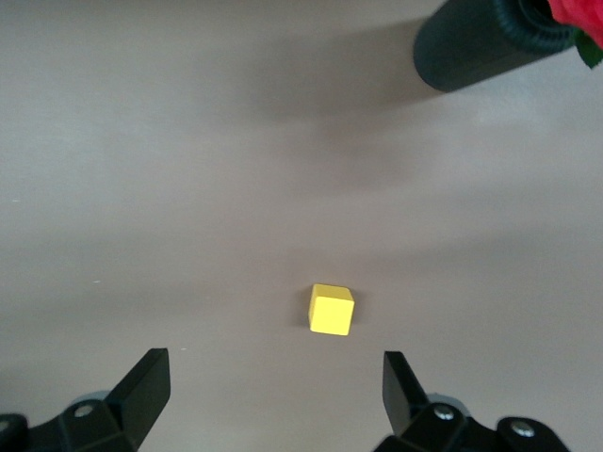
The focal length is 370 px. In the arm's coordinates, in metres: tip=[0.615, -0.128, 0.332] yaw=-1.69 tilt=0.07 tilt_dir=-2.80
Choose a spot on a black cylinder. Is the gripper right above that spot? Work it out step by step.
Black cylinder: at (474, 40)
Where the gripper would land: (285, 228)
Gap right in the picture ~ 0.161 m
Gap up in the picture ~ 0.186 m
Picture right, in the arm's axes = (cos(yaw), sin(yaw)) = (cos(-1.69), sin(-1.69)) = (-0.119, -0.993)
Picture up, in the arm's axes = (-sin(yaw), cos(yaw)) = (0.993, -0.119)
Move = gap right * picture right + gap up * picture up = 0.161 * (-0.119, -0.993) + 0.186 * (0.993, -0.119) = (0.166, -0.182) m
Target = tip + move = (0.615, -0.128) + (0.166, -0.182) = (0.781, -0.310) m
Length of the move = sqrt(0.166**2 + (-0.182)**2) = 0.246 m
Lined up (within 0.02 m)? 0.246 >= 0.02, so no
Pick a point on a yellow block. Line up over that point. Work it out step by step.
Yellow block: at (332, 303)
Where the gripper would land: (285, 228)
Gap right in the picture ~ 0.058 m
Gap up in the picture ~ -0.092 m
Picture right, in the arm's axes = (cos(yaw), sin(yaw)) = (cos(-1.69), sin(-1.69)) = (-0.119, -0.993)
Picture up, in the arm's axes = (-sin(yaw), cos(yaw)) = (0.993, -0.119)
Move = gap right * picture right + gap up * picture up = 0.058 * (-0.119, -0.993) + (-0.092) * (0.993, -0.119) = (-0.098, -0.047) m
Target = tip + move = (0.615, -0.128) + (-0.098, -0.047) = (0.517, -0.175) m
Length of the move = sqrt((-0.098)**2 + (-0.047)**2) = 0.109 m
Lined up to begin with (within 0.02 m)? 0.109 >= 0.02, so no
